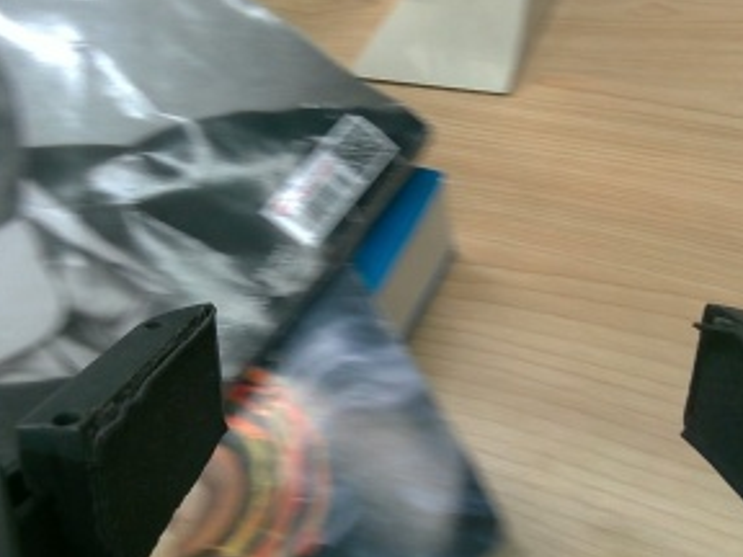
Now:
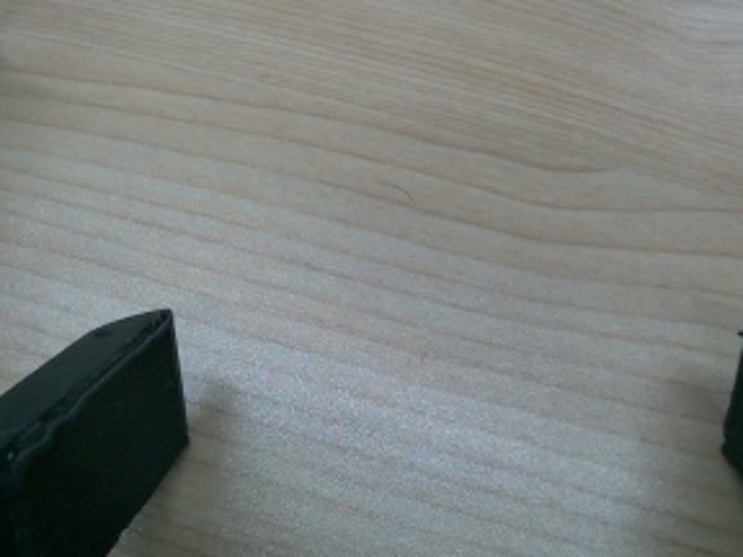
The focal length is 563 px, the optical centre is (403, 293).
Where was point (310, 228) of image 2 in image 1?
hidden
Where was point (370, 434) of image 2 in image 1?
out of view
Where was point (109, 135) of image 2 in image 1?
[553, 313]
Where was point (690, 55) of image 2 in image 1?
out of view
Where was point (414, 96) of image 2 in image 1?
out of view
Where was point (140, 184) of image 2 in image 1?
[586, 350]
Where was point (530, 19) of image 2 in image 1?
out of view
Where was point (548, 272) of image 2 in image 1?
out of view
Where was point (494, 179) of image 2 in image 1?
out of view
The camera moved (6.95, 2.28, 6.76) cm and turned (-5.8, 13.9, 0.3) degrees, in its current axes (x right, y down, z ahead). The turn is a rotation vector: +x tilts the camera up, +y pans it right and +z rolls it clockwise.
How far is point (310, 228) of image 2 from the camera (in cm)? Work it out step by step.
Same point in image 1: hidden, so can't triangulate
Depth by eye ≈ 11.4 cm
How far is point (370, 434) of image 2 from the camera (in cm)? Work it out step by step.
Same point in image 1: out of view, so can't triangulate
Depth by eye ≈ 9.5 cm
